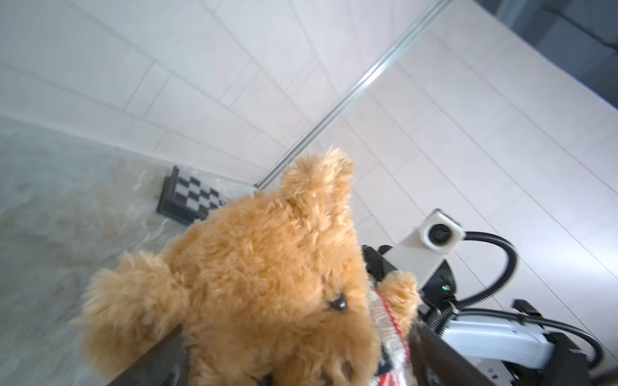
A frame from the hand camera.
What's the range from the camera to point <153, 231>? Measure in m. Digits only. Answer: 0.41
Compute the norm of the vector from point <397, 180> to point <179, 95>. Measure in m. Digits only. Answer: 0.69
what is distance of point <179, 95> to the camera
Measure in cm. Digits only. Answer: 50
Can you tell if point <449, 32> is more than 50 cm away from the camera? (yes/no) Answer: yes
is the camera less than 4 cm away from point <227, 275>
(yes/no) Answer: no
